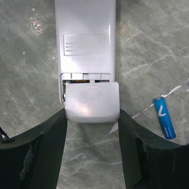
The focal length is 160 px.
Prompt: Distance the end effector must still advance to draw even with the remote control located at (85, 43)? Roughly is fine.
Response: Approximately 4 cm

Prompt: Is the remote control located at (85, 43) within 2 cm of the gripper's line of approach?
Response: Nope

